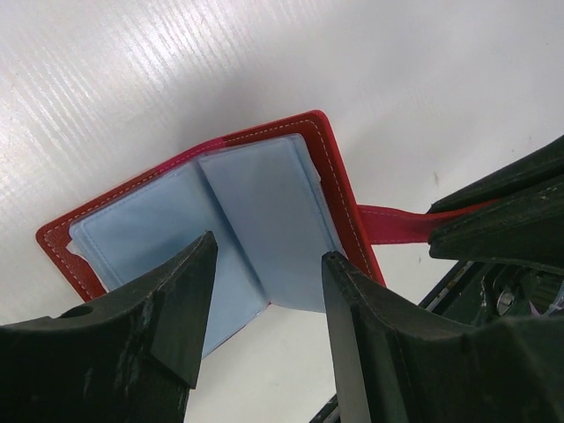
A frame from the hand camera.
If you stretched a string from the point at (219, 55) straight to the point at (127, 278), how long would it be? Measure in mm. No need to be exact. 118
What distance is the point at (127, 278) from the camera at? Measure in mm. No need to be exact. 160
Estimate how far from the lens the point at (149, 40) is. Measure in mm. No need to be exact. 156
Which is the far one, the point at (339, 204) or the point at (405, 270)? point at (405, 270)
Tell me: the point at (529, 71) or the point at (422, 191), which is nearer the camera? point at (422, 191)
